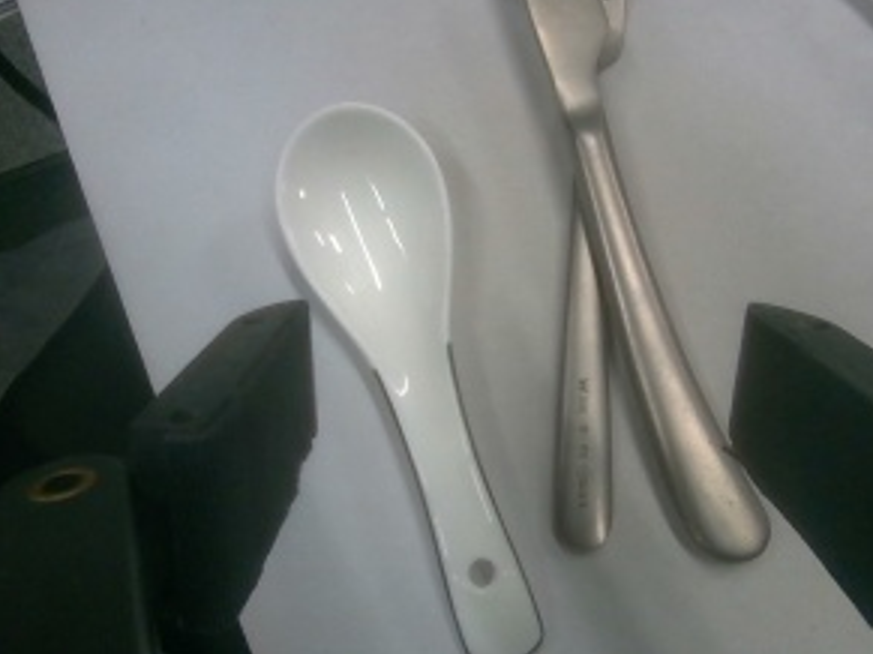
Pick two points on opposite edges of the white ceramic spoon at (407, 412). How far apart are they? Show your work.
True size ~ 11.6 cm
Edge pixels: (340, 105), (447, 591)
Size in pixels = sqrt((447 - 340)**2 + (591 - 105)**2) = 498 px
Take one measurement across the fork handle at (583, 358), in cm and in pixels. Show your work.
True size ~ 8.1 cm
Edge pixels: (583, 217), (583, 547)
Size in pixels = 547 - 217 = 330 px
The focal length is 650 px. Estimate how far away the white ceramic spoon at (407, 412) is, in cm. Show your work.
Distance from the camera = focal length * true size / size in pixels = 650 * 11.6 / 498 = 15.1 cm
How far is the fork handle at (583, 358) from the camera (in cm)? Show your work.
Distance from the camera = focal length * true size / size in pixels = 650 * 8.1 / 330 = 16.0 cm
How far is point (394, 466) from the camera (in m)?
0.155
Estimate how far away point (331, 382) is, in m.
0.163
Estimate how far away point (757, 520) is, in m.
0.144
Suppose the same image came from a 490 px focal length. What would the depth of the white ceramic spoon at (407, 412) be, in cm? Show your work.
Distance from the camera = focal length * true size / size in pixels = 490 * 11.6 / 498 = 11.4 cm
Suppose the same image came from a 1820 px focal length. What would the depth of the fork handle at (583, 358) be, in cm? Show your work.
Distance from the camera = focal length * true size / size in pixels = 1820 * 8.1 / 330 = 44.7 cm
